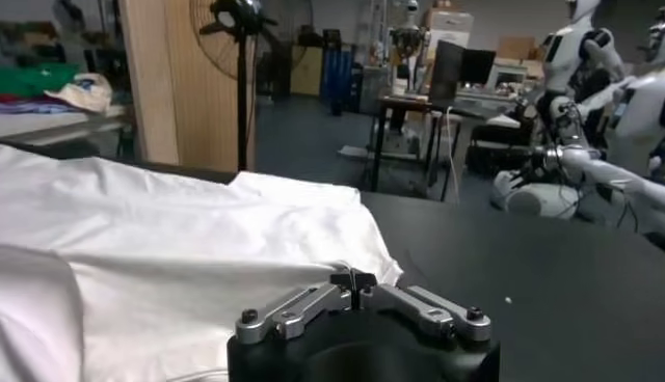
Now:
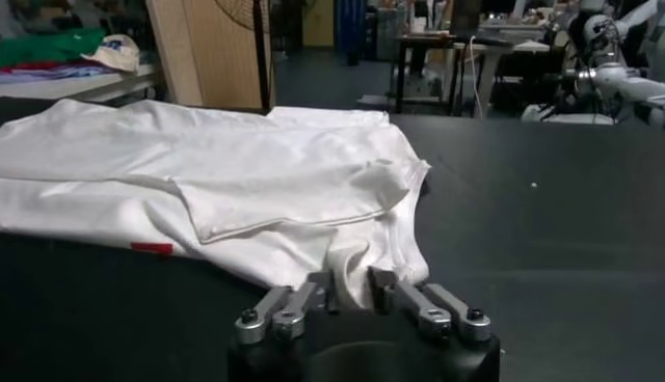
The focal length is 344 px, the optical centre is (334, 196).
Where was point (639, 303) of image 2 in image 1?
out of view
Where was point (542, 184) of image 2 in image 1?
[516, 298]
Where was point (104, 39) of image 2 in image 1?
[75, 77]
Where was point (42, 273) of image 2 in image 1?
out of view
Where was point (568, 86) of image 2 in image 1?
[537, 161]
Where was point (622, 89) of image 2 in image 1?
[586, 171]
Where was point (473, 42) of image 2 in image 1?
[449, 112]
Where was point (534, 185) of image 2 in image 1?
[506, 300]
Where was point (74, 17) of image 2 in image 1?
[57, 46]
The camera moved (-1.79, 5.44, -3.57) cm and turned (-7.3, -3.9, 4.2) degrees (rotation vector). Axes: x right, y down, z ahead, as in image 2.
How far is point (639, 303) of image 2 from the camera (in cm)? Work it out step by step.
In image 1: out of view, so can't triangulate
Estimated depth ≈ 21.7 cm
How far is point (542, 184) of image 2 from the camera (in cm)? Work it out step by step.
In image 1: (516, 298)
Lens distortion: small
With the camera's turn undone = (516, 298) rotated by (7.3, 3.9, -4.2) degrees = (547, 240)
Parallax in y = 240 - 184 = 56 px
Pixels from centre = 240 - 196 = 44 px
Depth = (focal length · move down - pixels from centre · move ahead) / parallax = (344 · 5.44 - 44 · (-3.57)) / 56 = (1871.36 - (-157.08)) / 56 = 2028.44 / 56 = 36.2 cm
